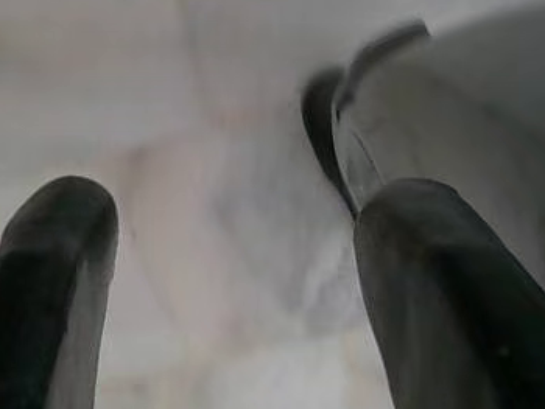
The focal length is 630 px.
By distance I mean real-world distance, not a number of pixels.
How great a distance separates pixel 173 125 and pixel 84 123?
0.081 metres

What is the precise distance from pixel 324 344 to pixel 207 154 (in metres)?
0.223

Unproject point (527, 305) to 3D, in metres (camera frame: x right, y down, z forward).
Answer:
(0.027, 0.011, 0.070)

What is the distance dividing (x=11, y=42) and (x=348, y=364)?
0.445m

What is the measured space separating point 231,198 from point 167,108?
0.336 feet

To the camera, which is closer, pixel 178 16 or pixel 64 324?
pixel 64 324

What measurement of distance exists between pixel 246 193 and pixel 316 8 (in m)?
0.175

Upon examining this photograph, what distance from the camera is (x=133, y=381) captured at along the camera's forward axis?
63.7 centimetres

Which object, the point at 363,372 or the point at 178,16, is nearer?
the point at 178,16

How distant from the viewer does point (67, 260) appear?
72mm

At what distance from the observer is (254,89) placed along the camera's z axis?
1.821 feet

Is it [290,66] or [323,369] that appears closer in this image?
[290,66]

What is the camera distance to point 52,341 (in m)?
0.061

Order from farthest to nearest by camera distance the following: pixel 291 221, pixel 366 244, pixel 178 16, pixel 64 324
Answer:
pixel 291 221 > pixel 178 16 > pixel 366 244 > pixel 64 324

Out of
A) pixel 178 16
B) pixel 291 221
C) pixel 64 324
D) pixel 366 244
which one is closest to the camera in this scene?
pixel 64 324

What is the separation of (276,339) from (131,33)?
0.325 metres

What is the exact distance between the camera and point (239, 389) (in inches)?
25.27

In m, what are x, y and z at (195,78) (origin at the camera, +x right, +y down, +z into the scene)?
(-0.068, -0.112, 0.549)

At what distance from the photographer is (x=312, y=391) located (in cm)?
64.7

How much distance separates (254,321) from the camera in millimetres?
624

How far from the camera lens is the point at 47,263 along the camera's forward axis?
0.231ft

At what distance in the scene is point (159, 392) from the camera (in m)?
0.641

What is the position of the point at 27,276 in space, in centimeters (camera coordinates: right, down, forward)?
(-2.7, 0.8, 6.7)
